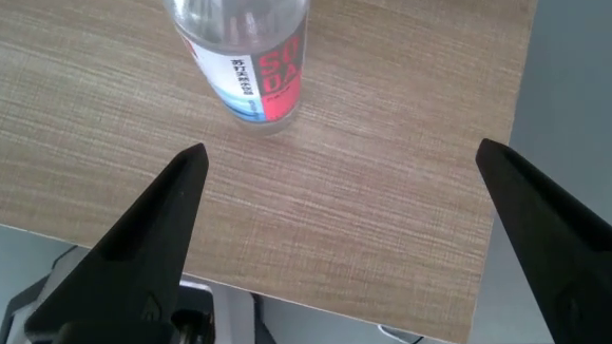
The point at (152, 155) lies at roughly 0.274 m from the camera.
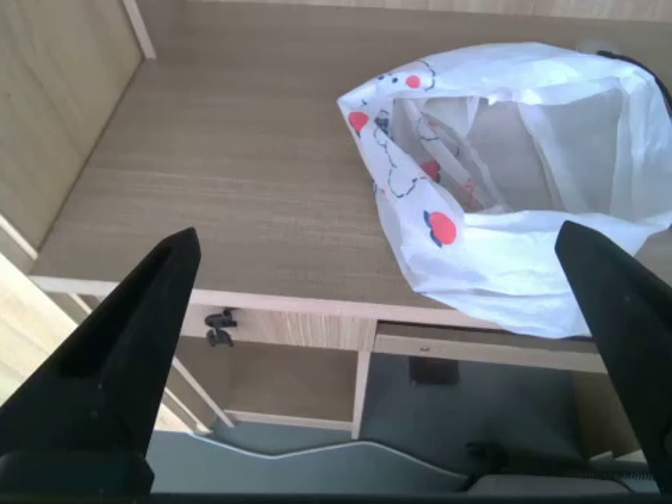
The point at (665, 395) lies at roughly 0.085 m from the camera.
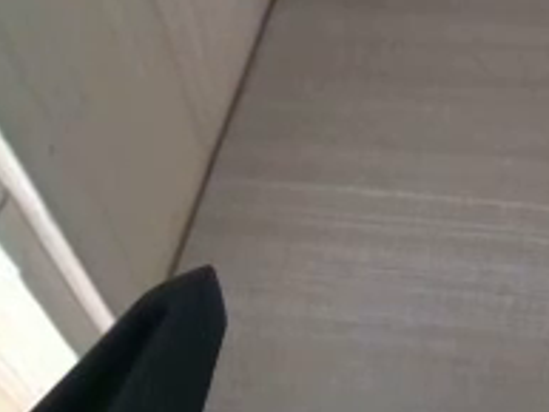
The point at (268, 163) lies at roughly 0.479 m from the camera.
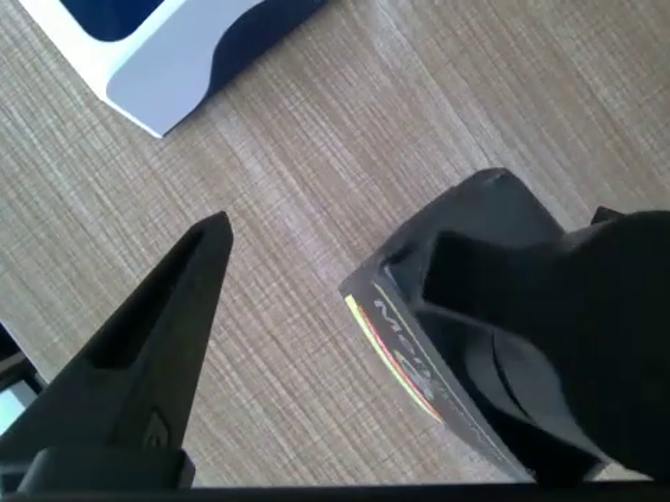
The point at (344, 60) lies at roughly 0.187 m from the camera.
